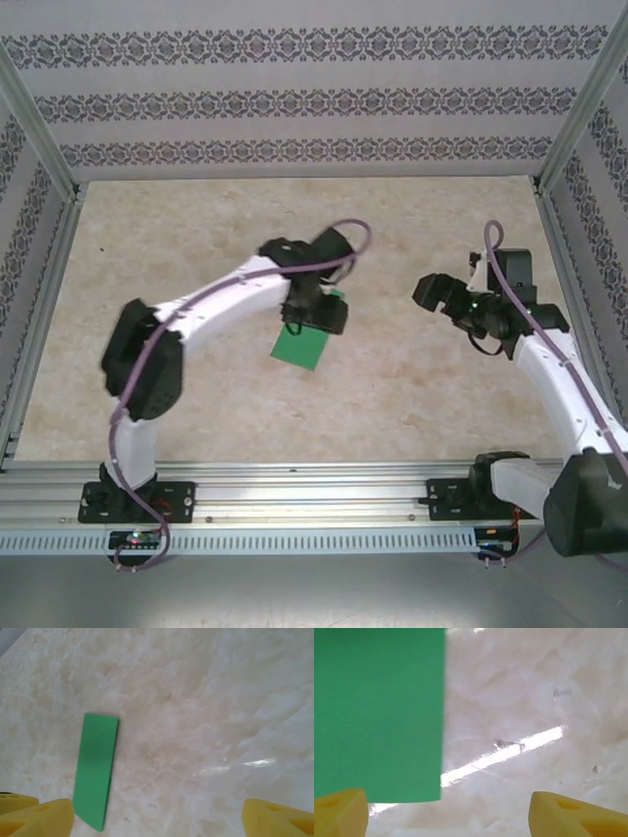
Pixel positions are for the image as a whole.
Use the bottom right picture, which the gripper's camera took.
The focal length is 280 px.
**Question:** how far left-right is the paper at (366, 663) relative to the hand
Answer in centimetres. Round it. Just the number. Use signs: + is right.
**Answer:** -5

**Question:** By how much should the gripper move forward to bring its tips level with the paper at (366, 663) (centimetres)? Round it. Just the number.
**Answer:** 10

